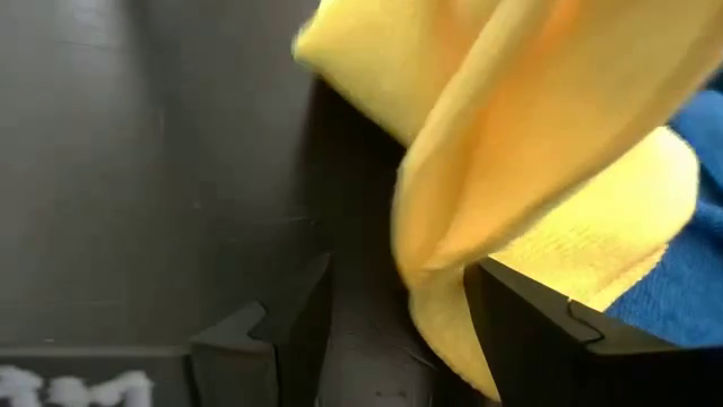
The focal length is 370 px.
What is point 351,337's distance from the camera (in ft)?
0.351

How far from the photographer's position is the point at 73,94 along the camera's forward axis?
152mm

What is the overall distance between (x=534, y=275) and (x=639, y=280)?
0.138 feet

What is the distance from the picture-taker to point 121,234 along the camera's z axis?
11.7cm

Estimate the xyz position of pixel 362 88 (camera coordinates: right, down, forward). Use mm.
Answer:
(0, -39, 122)

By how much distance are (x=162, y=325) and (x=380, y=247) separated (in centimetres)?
6.9

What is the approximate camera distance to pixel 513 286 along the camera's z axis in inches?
3.17

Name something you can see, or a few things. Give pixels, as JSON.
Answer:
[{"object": "hanging yellow cloth", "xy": [453, 226]}]

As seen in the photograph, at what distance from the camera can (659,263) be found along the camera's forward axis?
0.408 feet

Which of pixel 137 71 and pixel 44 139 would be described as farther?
pixel 137 71

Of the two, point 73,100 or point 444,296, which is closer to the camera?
point 444,296

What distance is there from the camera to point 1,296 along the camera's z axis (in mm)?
102

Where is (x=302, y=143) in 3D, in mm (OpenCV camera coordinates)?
(-25, -25, 150)

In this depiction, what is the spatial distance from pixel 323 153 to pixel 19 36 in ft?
0.509

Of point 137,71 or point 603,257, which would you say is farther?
point 137,71

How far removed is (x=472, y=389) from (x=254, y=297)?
2.68 inches

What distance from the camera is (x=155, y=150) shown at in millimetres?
139

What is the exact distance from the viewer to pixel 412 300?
108 mm
